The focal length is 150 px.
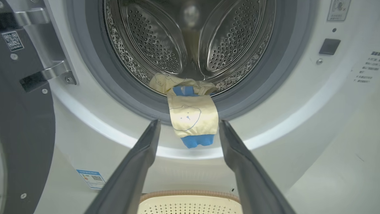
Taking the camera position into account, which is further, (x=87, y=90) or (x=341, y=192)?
(x=341, y=192)

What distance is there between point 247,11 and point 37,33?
1.651ft

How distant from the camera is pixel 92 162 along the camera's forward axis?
0.369 m

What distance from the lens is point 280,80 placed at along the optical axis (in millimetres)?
229

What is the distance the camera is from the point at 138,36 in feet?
1.682

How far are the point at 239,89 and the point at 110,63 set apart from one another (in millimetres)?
224

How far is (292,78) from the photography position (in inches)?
9.03

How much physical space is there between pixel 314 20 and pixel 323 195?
0.573 metres

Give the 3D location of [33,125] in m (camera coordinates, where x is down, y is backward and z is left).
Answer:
(0.026, -0.197, 0.210)

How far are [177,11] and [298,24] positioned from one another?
395mm

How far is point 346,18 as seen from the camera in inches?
6.86

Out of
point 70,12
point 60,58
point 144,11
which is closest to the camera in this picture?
point 70,12

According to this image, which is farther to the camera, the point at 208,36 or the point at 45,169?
the point at 208,36

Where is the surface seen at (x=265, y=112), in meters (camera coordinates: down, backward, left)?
(0.011, -0.272, -0.134)

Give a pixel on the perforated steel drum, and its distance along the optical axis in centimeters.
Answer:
[165, 40], 52.6 centimeters

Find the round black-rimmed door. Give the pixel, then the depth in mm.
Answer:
(18, 118), 175 mm

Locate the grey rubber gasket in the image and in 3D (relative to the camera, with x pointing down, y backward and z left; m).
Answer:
[93, 71], at (-0.055, -0.237, 0.152)

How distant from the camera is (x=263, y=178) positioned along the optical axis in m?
0.062

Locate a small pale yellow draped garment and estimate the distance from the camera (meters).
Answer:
(190, 116), 0.281 meters

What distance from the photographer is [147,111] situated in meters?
0.285

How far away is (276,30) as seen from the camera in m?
0.203
